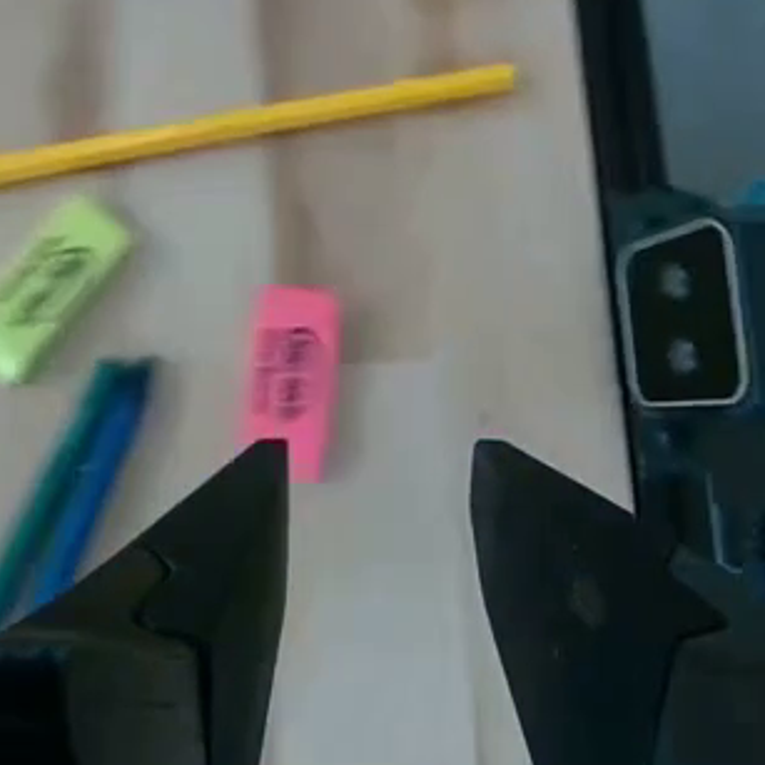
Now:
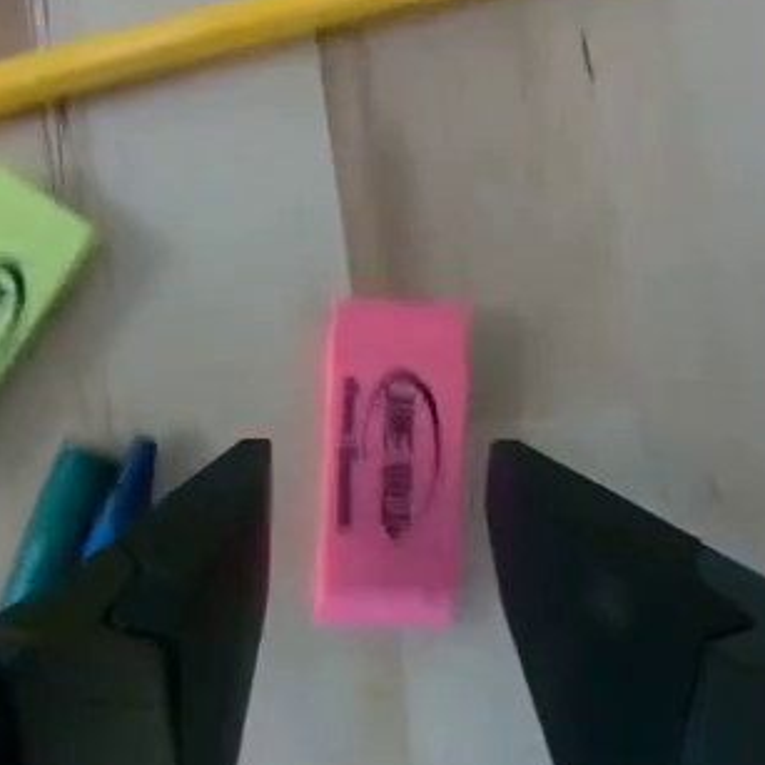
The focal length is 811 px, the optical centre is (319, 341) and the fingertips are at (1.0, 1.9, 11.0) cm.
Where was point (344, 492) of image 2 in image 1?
[260, 391]
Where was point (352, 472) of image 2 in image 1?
[266, 380]
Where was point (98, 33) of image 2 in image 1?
[140, 127]
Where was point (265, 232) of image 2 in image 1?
[227, 245]
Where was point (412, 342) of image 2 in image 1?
[309, 313]
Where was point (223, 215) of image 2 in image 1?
[204, 233]
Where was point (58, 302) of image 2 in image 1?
[107, 274]
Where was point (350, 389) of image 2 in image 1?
[269, 336]
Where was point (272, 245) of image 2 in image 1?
[231, 252]
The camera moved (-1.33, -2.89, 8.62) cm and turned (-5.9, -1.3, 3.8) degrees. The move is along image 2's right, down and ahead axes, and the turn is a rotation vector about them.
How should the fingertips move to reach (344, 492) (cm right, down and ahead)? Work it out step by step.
Same point in image 1: (260, 391)
Lens distortion: small
Without the rotation = (260, 391) rotated by (5.9, 1.3, -3.8) degrees = (279, 311)
Shift in y = 311 - 492 = -181 px
Pixels from centre = 311 - 341 = -30 px
Depth = (focal length * move down - pixels from centre * move ahead) / shift = (811 * (-2.89) - (-30) * 8.62) / (-181) = (-2343.79 - (-258.6)) / (-181) = -2085.19 / (-181) = 11.5 cm
Right of the camera = (x - centre x) * depth / focal length = (344 - 319) * 11.5 / 811 = 0.4 cm
Down from the camera = (y - centre y) * depth / focal length = (492 - 341) * 11.5 / 811 = 2.1 cm
Offset = (right, down, depth) - fingertips = (0.4, 2.1, 11.5) - (1.0, 1.9, 11.0) = (-0.6, 0.2, 0.5) cm
Would the fingertips close on that exact spot? yes
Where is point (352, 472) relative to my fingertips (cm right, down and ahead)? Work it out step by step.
Same point in image 1: (266, 380)
Lens distortion: small
Without the rotation = (266, 380) rotated by (5.9, 1.3, -3.8) degrees = (284, 299)
Shift in y = 299 - 472 = -173 px
Pixels from centre = 299 - 341 = -42 px
Depth = (focal length * move down - pixels from centre * move ahead) / shift = (811 * (-2.89) - (-42) * 8.62) / (-173) = (-2343.79 - (-362.04)) / (-173) = -1981.75 / (-173) = 11.5 cm
Right of the camera = (x - centre x) * depth / focal length = (352 - 319) * 11.5 / 811 = 0.5 cm
Down from the camera = (y - centre y) * depth / focal length = (472 - 341) * 11.5 / 811 = 1.9 cm
Offset = (right, down, depth) - fingertips = (0.5, 1.9, 11.5) - (1.0, 1.9, 11.0) = (-0.5, 0.0, 0.5) cm
Would the fingertips close on that exact spot? yes
